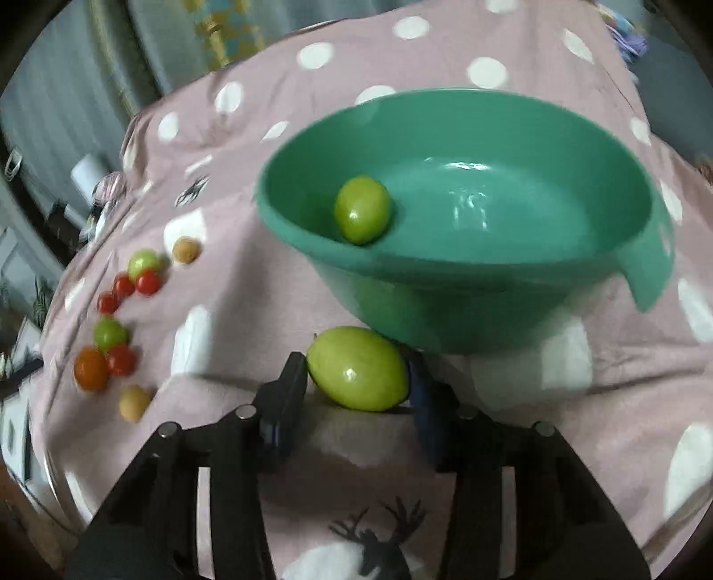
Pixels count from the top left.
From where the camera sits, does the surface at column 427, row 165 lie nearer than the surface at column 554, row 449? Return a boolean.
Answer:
false
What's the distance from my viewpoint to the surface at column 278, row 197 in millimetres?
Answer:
It's roughly 115 millimetres from the lens.
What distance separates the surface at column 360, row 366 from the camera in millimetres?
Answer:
It's 97 millimetres away.
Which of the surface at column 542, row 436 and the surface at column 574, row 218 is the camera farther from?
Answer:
The surface at column 574, row 218 lies farther out.
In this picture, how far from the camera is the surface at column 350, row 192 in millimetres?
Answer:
Estimated at 151 millimetres.
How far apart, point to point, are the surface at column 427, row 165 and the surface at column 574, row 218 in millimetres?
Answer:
About 119 millimetres.
